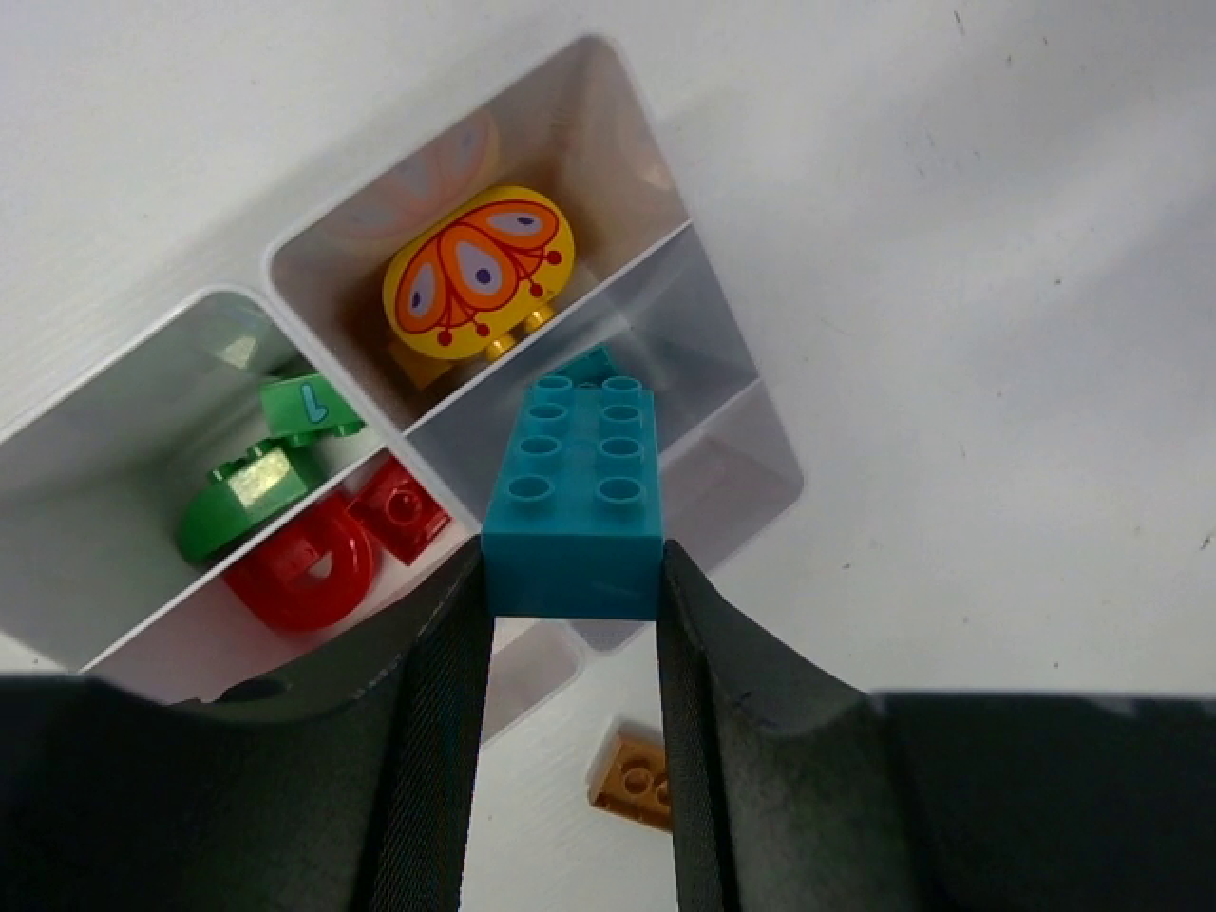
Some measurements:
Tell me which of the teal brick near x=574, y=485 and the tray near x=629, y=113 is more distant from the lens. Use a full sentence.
Measured from the camera, the farther of the teal brick near x=574, y=485 and the tray near x=629, y=113 is the tray.

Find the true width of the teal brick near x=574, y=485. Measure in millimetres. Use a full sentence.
A gripper closing on the teal brick near x=574, y=485 needs an opening of about 31 millimetres.

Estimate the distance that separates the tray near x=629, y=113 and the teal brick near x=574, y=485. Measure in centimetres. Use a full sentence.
The 3D distance between the tray near x=629, y=113 and the teal brick near x=574, y=485 comes to 10 centimetres.

